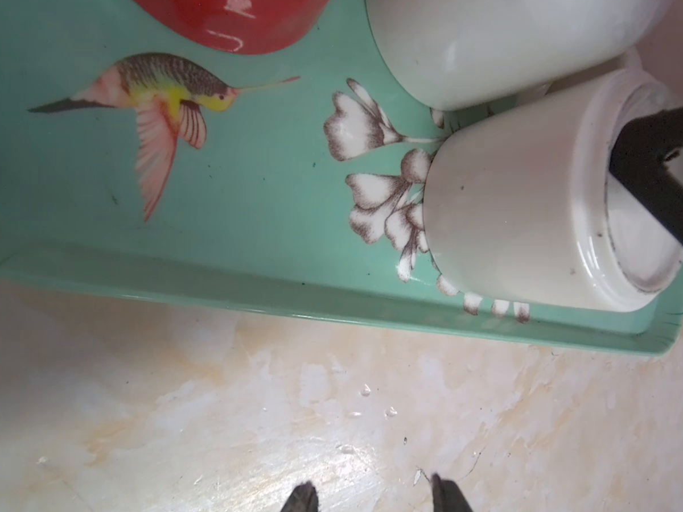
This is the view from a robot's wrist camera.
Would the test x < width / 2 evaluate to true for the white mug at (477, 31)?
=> No.
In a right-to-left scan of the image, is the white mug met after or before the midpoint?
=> Before.
